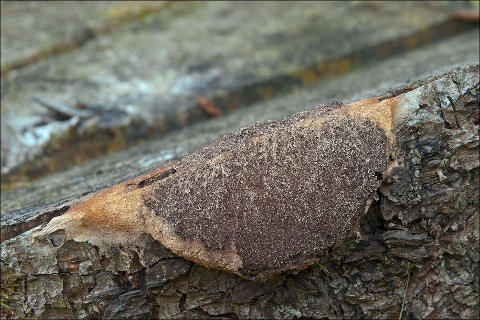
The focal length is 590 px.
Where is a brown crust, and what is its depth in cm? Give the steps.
Location: (252, 194)
Edges: (38, 234), (387, 156)
Size in the image = √((387 − 38)² + (234 − 156)²) = 358 px
True size ≈ 9.2 cm
Depth = focal length × true size / size in the image = 590 × 9.2 / 358 = 15.2 cm
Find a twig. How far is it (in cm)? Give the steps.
Location: (62, 109)
Edges: (31, 98), (91, 116)
Size in the image = √((91 − 31)² + (116 − 98)²) = 63 px
True size ≈ 2.6 cm
Depth = focal length × true size / size in the image = 590 × 2.6 / 63 = 24.3 cm
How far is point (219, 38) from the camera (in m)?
0.298
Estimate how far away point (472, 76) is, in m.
0.163
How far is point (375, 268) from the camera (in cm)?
16.1
